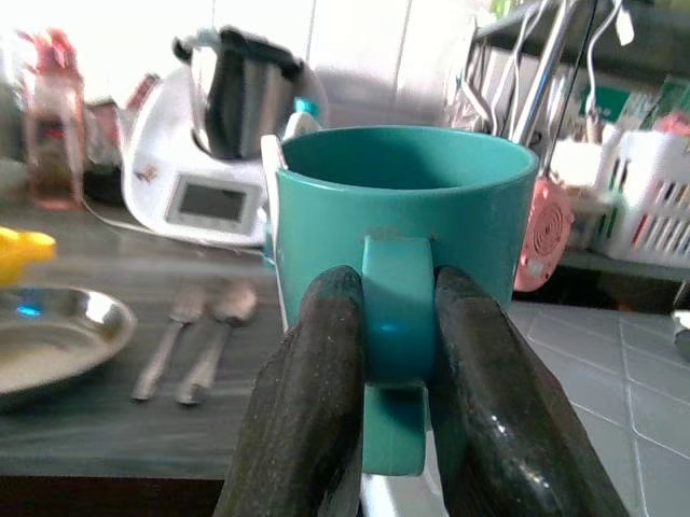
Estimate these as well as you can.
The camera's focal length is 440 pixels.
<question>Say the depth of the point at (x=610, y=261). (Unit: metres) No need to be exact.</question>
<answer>0.66 metres</answer>
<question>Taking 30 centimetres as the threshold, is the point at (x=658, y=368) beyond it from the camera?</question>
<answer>yes</answer>
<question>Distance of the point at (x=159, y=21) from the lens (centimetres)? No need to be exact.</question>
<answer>81 centimetres</answer>
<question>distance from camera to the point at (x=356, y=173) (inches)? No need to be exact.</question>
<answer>7 inches</answer>
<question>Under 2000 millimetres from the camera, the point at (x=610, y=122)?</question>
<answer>yes</answer>
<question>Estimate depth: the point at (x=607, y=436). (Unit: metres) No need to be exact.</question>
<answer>0.36 metres</answer>
